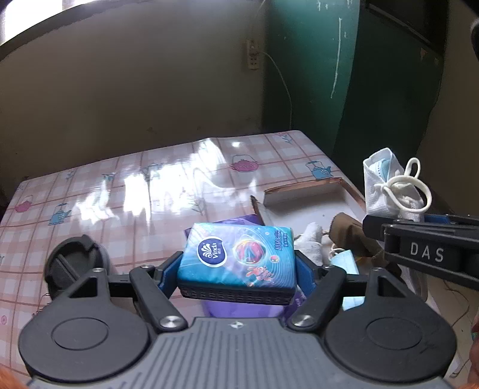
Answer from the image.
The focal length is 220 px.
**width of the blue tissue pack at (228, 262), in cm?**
6.6cm

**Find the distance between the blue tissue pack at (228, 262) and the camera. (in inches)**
4.9in

